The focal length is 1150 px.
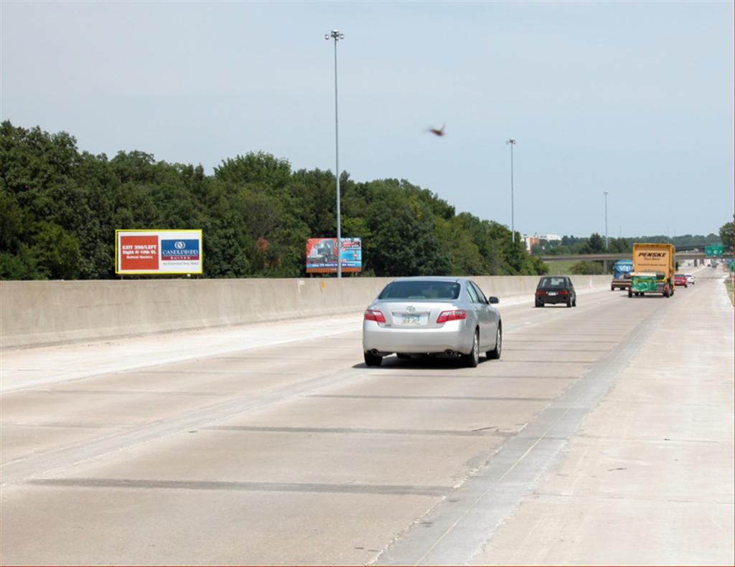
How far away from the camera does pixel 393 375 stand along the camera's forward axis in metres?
18.0

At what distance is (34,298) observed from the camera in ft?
74.3

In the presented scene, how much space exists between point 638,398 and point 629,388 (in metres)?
1.21

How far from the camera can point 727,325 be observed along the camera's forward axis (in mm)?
33125

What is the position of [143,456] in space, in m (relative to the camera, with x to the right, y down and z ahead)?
(-1.99, 1.54, 10.15)

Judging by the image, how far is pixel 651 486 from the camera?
28.3ft

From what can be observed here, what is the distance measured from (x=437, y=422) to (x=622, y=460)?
2970 mm

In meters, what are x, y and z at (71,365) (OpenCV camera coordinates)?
(-4.99, 1.39, 19.31)

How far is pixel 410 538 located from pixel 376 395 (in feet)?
26.5

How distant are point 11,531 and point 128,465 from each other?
2412 mm

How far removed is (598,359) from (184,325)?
12.1m

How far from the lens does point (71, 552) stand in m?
6.77

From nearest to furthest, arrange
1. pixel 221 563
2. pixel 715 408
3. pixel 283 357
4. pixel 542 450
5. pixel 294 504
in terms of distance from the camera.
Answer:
pixel 221 563
pixel 294 504
pixel 542 450
pixel 715 408
pixel 283 357

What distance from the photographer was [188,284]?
96.6 feet

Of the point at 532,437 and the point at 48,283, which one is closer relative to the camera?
the point at 532,437

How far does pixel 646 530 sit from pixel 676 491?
1336 millimetres

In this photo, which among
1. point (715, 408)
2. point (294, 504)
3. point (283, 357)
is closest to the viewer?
point (294, 504)

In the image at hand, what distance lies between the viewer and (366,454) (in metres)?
10.2

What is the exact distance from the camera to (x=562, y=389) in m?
15.7

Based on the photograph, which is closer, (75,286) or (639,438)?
(639,438)

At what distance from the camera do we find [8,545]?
22.9 feet

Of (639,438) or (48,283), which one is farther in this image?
(48,283)

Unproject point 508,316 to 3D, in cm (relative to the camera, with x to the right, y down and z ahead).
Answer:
(509, 119, 4134)
